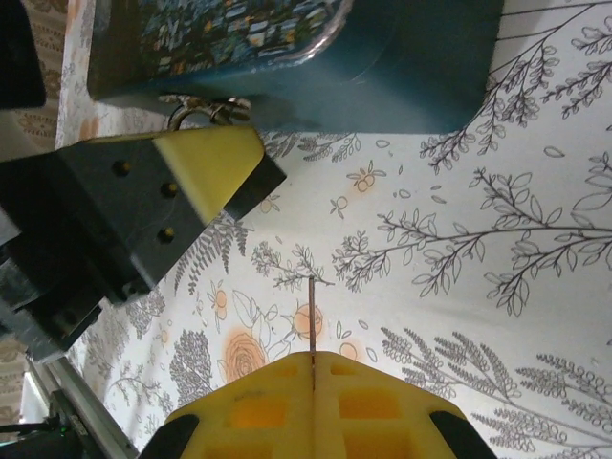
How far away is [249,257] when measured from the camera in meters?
0.209

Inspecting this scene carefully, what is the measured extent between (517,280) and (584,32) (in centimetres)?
7.4

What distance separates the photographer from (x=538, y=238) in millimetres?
111

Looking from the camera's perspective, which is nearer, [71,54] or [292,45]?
[292,45]

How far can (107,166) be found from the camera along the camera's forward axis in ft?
0.417

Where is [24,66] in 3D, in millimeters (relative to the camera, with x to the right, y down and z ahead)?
(-113, -65, 147)

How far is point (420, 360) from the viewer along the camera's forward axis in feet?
0.444

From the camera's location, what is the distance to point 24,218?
12.0 centimetres

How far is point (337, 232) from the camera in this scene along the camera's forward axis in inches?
6.53

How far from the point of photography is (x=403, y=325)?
14.1 cm

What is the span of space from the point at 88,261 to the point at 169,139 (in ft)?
0.186

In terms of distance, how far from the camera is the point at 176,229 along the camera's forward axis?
13.5cm

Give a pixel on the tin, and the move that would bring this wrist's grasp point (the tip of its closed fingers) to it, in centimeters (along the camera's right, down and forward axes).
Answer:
(382, 48), offset (1.5, -7.6, -1.0)

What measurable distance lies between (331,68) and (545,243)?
0.081 m

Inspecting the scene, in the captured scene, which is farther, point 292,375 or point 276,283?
point 276,283

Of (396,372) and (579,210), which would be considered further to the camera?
(396,372)

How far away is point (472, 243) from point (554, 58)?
0.061 metres

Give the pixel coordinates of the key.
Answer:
[313,311]

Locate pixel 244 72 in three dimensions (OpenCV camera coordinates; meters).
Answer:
(-0.017, -0.040, 0.095)
